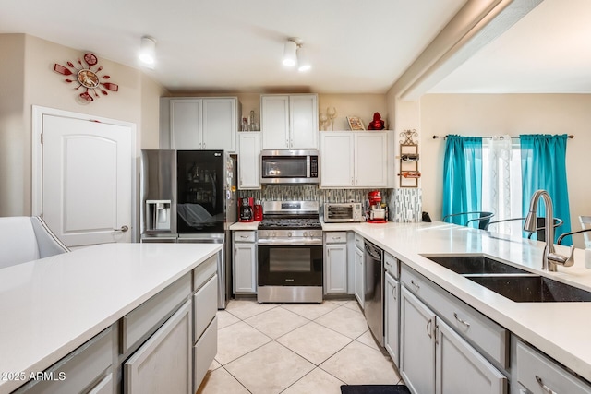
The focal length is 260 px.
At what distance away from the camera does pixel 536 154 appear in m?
3.57

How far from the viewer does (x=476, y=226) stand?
3.50m

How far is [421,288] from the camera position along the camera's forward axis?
4.72ft

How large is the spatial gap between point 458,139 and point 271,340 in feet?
11.2

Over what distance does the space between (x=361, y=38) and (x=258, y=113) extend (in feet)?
5.75

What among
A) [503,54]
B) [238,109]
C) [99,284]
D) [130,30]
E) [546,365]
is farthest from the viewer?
[238,109]

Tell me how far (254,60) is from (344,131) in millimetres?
1373

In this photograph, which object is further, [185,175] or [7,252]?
[185,175]

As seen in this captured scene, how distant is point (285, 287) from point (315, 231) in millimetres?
724

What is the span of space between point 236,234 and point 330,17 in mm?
2294

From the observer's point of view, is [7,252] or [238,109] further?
[238,109]

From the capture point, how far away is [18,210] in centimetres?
227

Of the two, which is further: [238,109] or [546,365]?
[238,109]

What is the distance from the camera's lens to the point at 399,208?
3.34 metres

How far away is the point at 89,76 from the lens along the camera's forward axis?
259cm

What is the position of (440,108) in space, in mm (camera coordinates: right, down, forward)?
(2042, -1244, 3676)

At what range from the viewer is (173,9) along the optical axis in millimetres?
1947

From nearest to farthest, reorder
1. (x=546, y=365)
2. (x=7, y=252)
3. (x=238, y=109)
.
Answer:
(x=546, y=365), (x=7, y=252), (x=238, y=109)

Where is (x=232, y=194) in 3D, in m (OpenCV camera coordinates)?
(-0.78, -0.03, 3.23)

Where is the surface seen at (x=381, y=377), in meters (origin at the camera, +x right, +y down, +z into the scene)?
(0.60, 1.25, 1.82)

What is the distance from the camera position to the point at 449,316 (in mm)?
1171

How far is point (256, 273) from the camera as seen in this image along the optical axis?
120 inches

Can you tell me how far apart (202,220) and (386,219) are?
2277mm
